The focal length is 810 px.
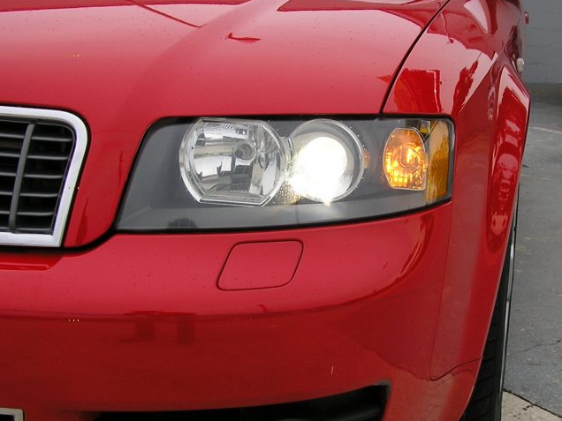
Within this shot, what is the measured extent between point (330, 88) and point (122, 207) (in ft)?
1.26

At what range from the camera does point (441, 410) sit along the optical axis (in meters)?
1.50

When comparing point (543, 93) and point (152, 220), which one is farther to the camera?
point (543, 93)

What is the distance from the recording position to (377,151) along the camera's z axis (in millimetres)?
1344

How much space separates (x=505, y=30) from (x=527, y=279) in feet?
4.15

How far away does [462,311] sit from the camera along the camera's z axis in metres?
1.44

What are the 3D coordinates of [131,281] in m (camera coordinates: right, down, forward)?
(-0.22, 0.10, 1.20)

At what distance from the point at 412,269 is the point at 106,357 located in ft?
1.60

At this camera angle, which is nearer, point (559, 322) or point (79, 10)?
point (79, 10)

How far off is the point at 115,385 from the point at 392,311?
0.44 m

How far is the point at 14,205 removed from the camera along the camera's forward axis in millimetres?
1292

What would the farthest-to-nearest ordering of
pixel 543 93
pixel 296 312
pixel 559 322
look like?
pixel 543 93 > pixel 559 322 > pixel 296 312

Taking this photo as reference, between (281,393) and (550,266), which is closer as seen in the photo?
(281,393)

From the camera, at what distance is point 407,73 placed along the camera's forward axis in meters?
1.39

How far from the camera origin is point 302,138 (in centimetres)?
134

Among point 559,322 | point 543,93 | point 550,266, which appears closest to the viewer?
point 559,322

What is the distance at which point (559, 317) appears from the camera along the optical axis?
2.78 metres

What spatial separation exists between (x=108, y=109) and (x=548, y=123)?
6573 millimetres

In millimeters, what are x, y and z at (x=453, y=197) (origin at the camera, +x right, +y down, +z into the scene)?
(298, -23, 1394)

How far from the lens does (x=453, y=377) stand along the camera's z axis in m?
1.48

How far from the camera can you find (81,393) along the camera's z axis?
122 cm

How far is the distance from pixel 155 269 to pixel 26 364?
23cm

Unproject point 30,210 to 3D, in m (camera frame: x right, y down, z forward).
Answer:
(-0.39, 0.00, 1.30)
